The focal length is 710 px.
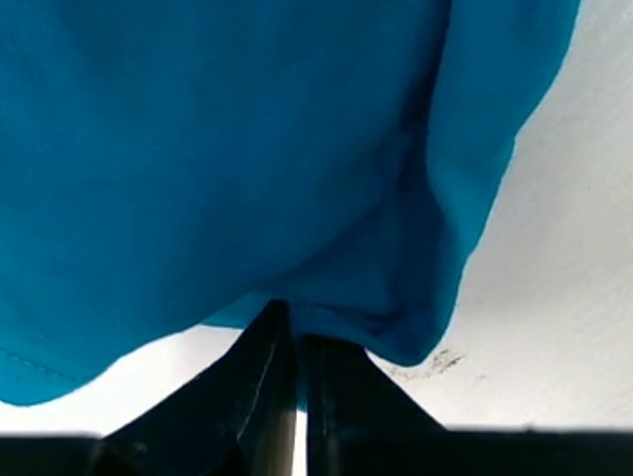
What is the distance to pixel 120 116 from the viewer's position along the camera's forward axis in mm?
105

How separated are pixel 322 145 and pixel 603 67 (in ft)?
0.144

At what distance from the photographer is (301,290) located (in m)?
0.130

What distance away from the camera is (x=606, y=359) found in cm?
15.9

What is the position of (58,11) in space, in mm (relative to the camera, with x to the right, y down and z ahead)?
(-34, -30, 94)

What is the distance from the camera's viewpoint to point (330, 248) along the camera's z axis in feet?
0.408

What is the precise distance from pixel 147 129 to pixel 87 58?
13mm

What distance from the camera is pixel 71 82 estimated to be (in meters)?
0.101

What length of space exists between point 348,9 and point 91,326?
7.5cm

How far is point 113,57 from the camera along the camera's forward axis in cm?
9.9

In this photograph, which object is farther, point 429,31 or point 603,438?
point 429,31

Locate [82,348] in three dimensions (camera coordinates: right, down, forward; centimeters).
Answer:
(-4.4, 2.1, 13.5)

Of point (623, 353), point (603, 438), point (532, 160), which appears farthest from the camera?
point (623, 353)

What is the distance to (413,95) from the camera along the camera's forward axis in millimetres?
104

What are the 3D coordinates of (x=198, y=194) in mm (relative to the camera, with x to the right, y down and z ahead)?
(-19, -7, 113)

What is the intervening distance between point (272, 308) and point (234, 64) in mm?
52

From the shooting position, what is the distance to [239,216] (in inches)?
4.59

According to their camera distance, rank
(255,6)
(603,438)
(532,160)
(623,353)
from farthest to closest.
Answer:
(623,353), (532,160), (255,6), (603,438)

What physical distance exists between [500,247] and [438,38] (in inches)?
1.95

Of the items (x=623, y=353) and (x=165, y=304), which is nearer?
(x=165, y=304)

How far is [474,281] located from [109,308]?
7.0 centimetres

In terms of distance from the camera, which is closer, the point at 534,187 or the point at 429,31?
the point at 429,31

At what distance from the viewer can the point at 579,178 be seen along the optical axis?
12.1cm
